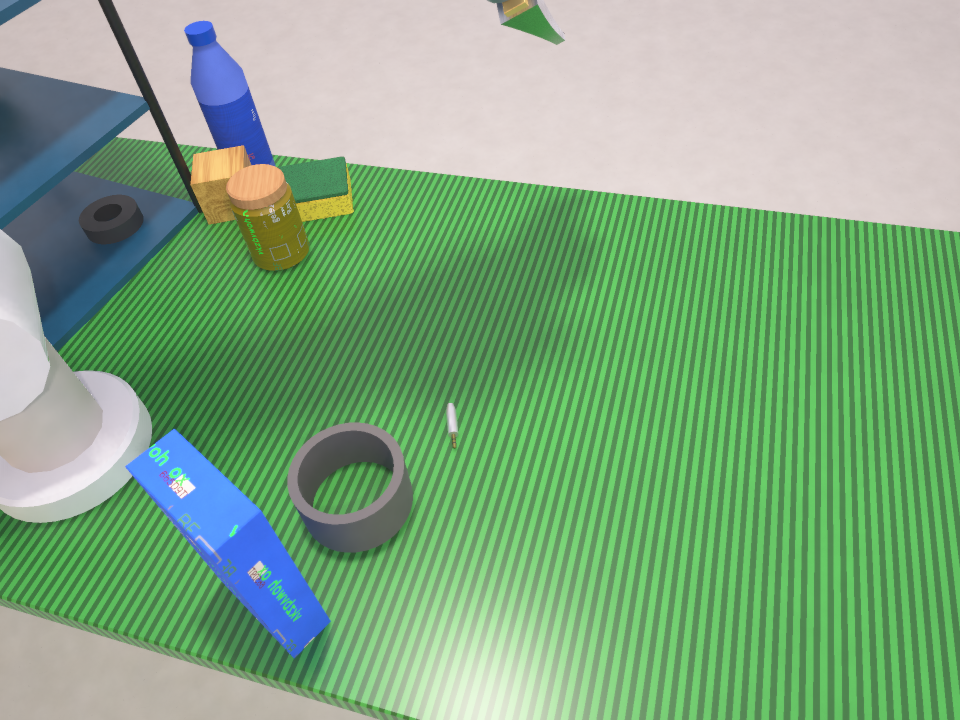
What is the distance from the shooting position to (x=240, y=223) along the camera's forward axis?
2.498 feet

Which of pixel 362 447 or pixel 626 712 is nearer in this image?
pixel 626 712

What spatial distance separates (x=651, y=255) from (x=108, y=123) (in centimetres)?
57.0

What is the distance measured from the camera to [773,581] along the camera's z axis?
0.550m

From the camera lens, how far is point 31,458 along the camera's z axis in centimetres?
60.6

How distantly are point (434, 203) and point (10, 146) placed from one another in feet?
1.419

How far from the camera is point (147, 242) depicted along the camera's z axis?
845 mm

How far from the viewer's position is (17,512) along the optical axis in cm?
61.5

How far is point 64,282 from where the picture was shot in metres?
0.812

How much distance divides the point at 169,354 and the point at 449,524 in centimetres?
34.8

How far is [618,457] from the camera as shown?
627mm

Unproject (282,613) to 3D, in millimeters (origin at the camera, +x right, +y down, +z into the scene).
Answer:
(-132, 169, 497)

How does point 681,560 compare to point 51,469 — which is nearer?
point 681,560

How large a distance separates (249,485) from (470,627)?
23.0cm

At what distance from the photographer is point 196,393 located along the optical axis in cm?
70.8

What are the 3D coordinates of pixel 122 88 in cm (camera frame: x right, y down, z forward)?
(-125.9, -95.6, 262.4)

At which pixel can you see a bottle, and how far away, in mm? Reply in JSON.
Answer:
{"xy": [225, 96], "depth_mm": 824}

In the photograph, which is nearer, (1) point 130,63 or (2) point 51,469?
(2) point 51,469
